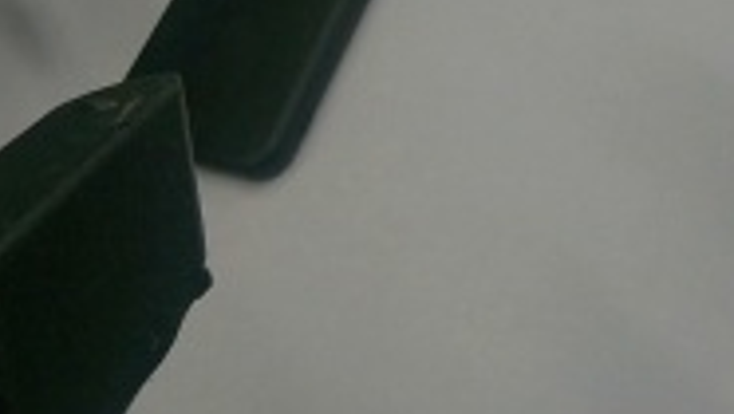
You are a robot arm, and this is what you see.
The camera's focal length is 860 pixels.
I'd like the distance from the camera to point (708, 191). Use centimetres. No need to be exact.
Roughly 22 cm from the viewpoint.
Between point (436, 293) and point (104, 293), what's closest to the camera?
Point (104, 293), I think.
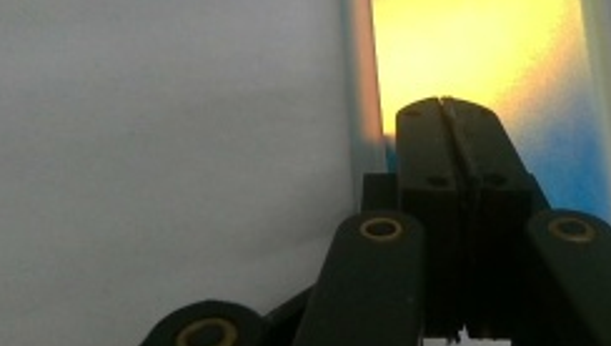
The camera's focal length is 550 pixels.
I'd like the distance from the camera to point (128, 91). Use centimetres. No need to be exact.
Roughly 10 cm from the viewpoint.
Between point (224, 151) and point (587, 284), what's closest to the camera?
Point (587, 284), I think.
